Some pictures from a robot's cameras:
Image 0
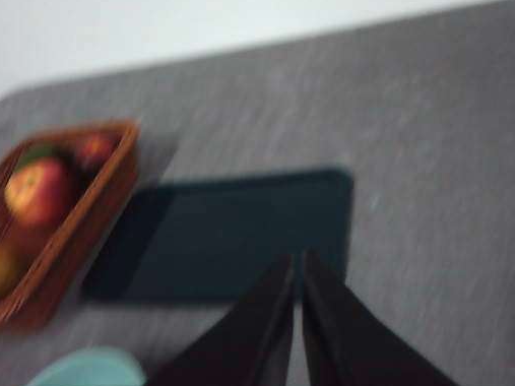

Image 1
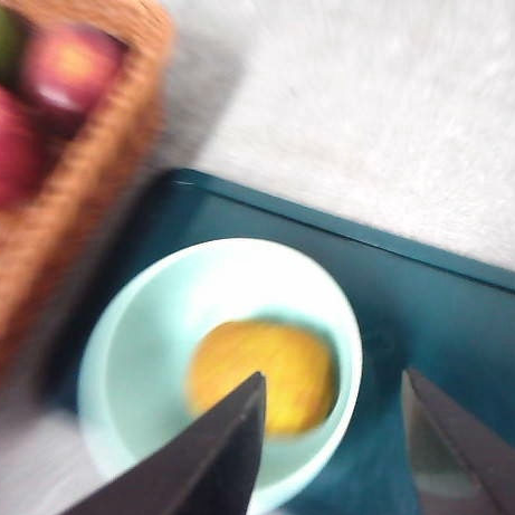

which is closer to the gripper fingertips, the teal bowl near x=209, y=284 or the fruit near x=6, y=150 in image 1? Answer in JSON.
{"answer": "teal bowl"}
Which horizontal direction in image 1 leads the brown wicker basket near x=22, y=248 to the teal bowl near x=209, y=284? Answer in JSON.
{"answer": "right"}
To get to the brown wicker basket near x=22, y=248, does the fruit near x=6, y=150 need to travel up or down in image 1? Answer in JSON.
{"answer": "down"}
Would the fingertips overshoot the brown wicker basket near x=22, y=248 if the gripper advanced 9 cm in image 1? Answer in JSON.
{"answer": false}
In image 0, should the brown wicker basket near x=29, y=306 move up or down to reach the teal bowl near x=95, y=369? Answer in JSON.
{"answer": "down"}
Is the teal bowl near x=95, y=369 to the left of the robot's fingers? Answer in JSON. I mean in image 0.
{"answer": true}
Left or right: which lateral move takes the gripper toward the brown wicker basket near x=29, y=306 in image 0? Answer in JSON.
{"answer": "left"}
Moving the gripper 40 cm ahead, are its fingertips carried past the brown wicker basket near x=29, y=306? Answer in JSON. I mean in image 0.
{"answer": true}
